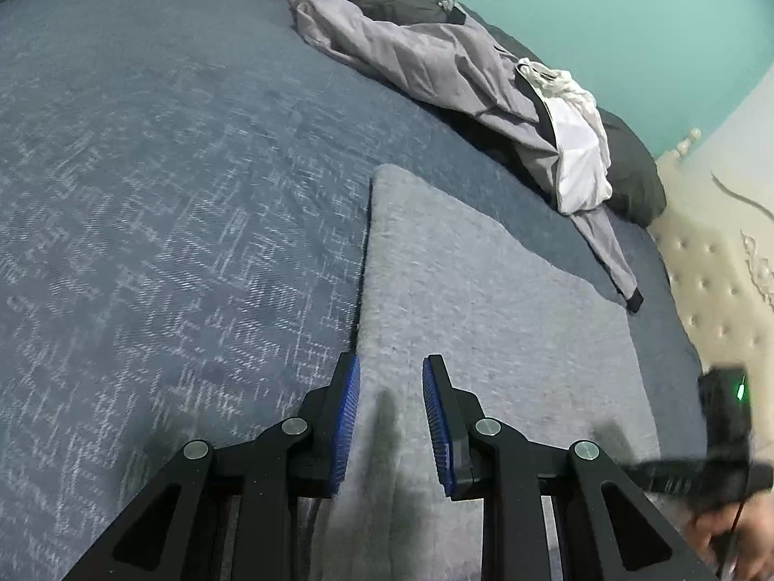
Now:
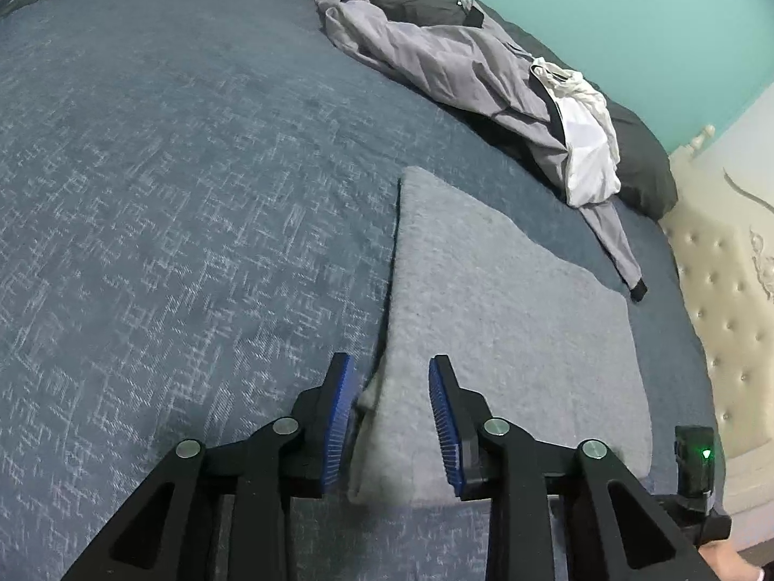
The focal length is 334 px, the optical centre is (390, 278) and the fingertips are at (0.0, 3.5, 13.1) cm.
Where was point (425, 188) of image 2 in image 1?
[401, 188]
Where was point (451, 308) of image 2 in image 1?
[436, 337]
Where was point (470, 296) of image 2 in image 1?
[460, 319]
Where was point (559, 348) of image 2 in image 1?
[555, 357]
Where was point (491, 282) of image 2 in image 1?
[483, 299]
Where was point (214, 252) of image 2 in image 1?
[131, 270]
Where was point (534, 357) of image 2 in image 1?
[529, 367]
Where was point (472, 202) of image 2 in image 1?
[457, 205]
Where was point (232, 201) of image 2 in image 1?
[159, 204]
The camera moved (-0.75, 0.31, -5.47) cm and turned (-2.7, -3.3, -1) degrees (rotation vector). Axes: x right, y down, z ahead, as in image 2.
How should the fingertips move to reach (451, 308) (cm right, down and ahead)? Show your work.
In image 1: (436, 337)
Lens distortion: small
Corrected for the turn = (436, 337) rotated by (2.7, 3.3, 1) degrees = (454, 322)
Disparity in y = 322 − 308 = 14 px
Pixels from centre = 322 − 278 = 44 px
Depth = (focal length × move down − pixels from centre × move ahead) / disparity = (334 × 0.31 − 44 × (-5.47)) / 14 = (103.54 − (-240.68)) / 14 = 344.22 / 14 = 24.6 cm
Right of the camera = (x − centre x) × depth / focal length = (451 − 390) × 24.6 / 334 = 4.5 cm
Down from the camera = (y − centre y) × depth / focal length = (308 − 278) × 24.6 / 334 = 2.2 cm
From the fingertips = (right, down, depth) − fingertips = (4.5, 2.2, 24.6) − (0.0, 3.5, 13.1) = (4.5, -1.3, 11.5) cm
Between the fingers? no
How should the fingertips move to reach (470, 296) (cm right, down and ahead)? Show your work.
In image 1: (460, 319)
Lens distortion: small
Corrected for the turn = (460, 319) rotated by (2.7, 3.3, 1) degrees = (479, 305)
Disparity in x = 479 − 470 = 9 px, too small to triangulate
Depth ≈ 26.5 cm
Right of the camera ≈ 6.5 cm
Down from the camera ≈ 1.5 cm
From the fingertips = (right, down, depth) − fingertips = (6.5, 1.5, 26.5) − (0.0, 3.5, 13.1) = (6.5, -2.0, 13.4) cm
Between the fingers? no
